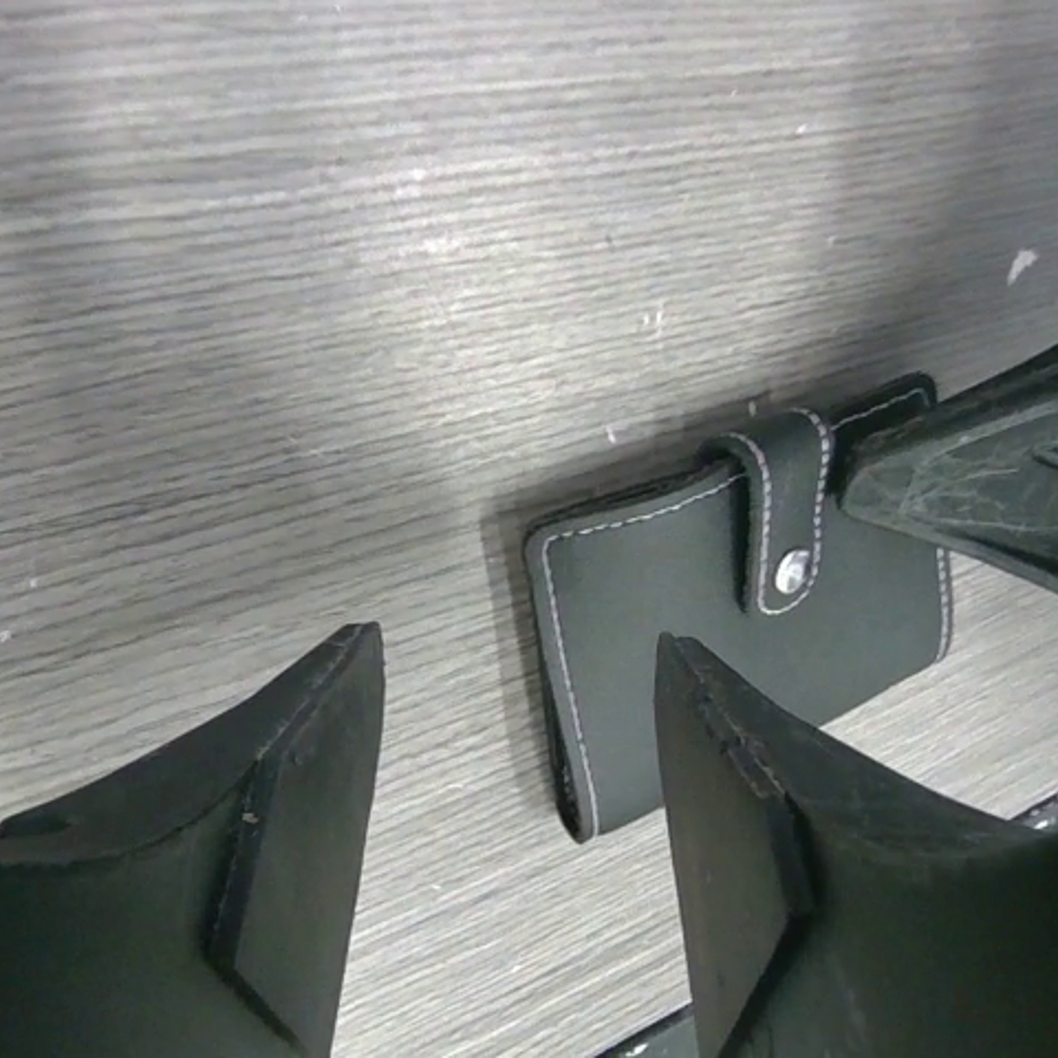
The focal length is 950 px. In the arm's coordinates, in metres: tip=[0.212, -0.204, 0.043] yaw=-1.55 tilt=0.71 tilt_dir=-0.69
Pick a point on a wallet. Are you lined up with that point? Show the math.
Wallet: at (721, 556)
Spot straight below the gripper: (429, 579)
Error right in the picture ≈ 0.054 m
Error up in the picture ≈ 0.000 m
Picture right, in the arm's axes = (cos(yaw), sin(yaw)) = (cos(-1.55), sin(-1.55)) = (0.021, -1.000)
Picture up, in the arm's axes = (-sin(yaw), cos(yaw)) = (1.000, 0.021)
Move = error right × picture right + error up × picture up = 0.054 × (0.021, -1.000) + 0.000 × (1.000, 0.021) = (0.001, -0.054) m
Goal = tip + move = (0.212, -0.204) + (0.001, -0.054) = (0.213, -0.258) m
Length of the move = √(0.001² + (-0.054)²) = 0.054 m
Lined up (within 0.02 m)? 0.054 ≥ 0.02, so no
